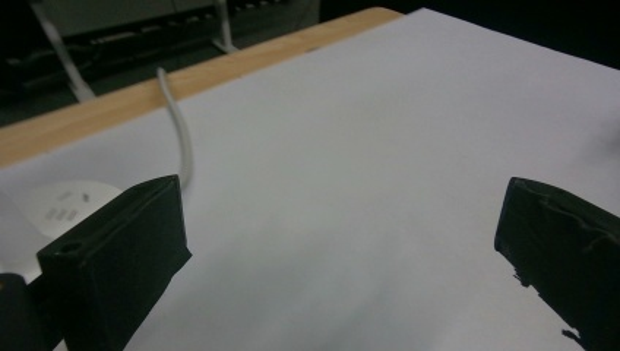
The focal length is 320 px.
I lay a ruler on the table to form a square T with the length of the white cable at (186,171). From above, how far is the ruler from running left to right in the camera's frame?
26 deg
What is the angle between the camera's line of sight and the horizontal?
46 deg
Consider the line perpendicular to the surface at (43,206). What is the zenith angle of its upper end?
1 deg
